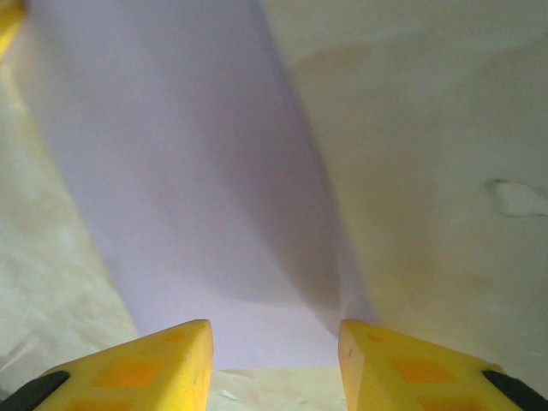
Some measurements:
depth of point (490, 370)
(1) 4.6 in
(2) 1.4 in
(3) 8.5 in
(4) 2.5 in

4

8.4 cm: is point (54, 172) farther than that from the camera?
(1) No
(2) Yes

2

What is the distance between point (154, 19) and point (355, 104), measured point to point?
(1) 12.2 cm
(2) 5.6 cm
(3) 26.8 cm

2

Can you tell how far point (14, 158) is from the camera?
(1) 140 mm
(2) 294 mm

1

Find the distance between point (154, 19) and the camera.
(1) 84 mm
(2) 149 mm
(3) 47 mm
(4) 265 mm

1

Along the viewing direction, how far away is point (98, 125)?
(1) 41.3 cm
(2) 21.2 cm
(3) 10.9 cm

3

